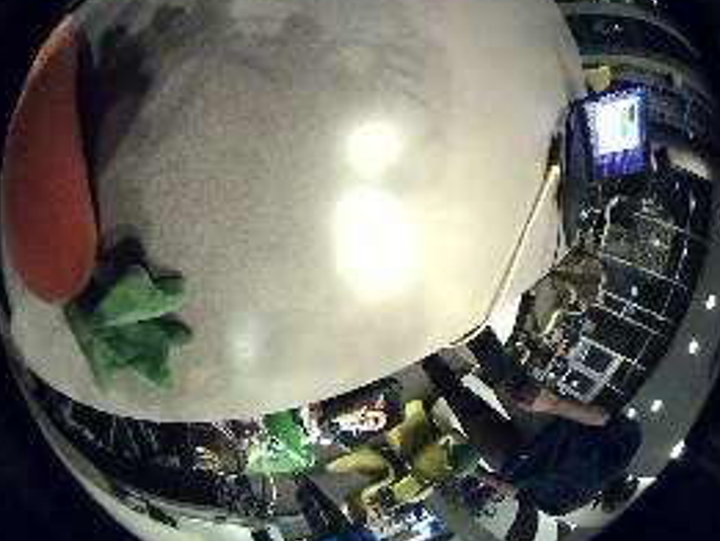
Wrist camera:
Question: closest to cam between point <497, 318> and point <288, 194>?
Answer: Point <288, 194>

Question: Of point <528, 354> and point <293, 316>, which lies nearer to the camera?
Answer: Point <293, 316>

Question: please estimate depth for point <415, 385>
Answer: About 163.3cm

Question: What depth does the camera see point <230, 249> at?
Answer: About 8.6cm

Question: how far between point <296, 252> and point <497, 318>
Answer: About 141.5cm

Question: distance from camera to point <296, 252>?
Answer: About 10.2cm

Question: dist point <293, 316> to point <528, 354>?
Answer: About 280.1cm

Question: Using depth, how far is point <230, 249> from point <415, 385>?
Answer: About 190.7cm

